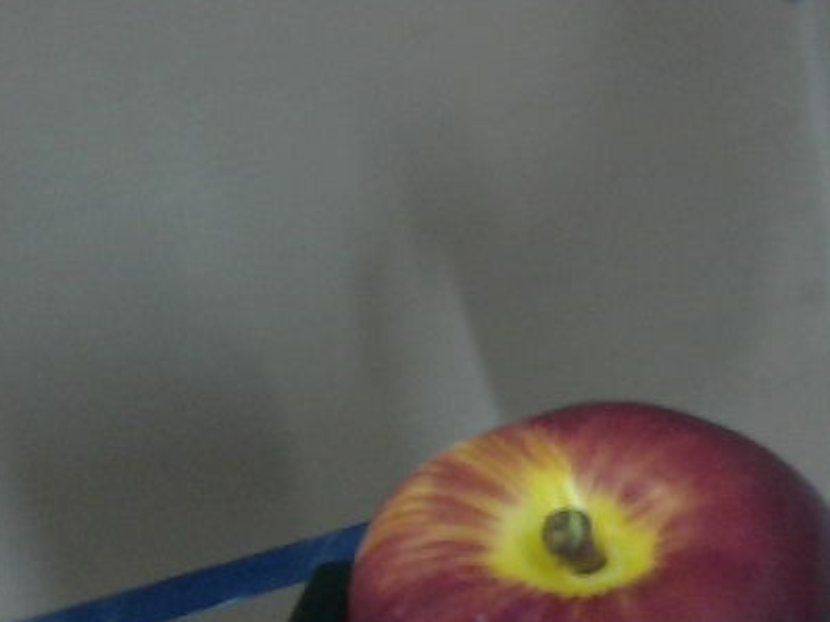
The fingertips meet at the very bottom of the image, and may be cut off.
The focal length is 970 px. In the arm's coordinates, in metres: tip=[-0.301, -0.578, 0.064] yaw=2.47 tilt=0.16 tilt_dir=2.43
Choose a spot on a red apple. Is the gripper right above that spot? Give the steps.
Red apple: pixel (601, 572)
Going straight down, the gripper lands at: (602, 595)
Error right in the image ≈ -0.005 m
Error up in the image ≈ 0.015 m
Image right, in the arm's axes = (cos(yaw), sin(yaw)) = (cos(2.47), sin(2.47)) = (-0.783, 0.622)
Image up, in the arm's axes = (-sin(yaw), cos(yaw)) = (-0.622, -0.783)
Move = error right × image right + error up × image up = -0.005 × (-0.783, 0.622) + 0.015 × (-0.622, -0.783) = (-0.005, -0.015) m
Target = tip + move = (-0.301, -0.578) + (-0.005, -0.015) = (-0.306, -0.593) m
Length of the move = √((-0.005)² + (-0.015)²) = 0.016 m
Lined up (within 0.02 m)? 0.016 < 0.02, so yes
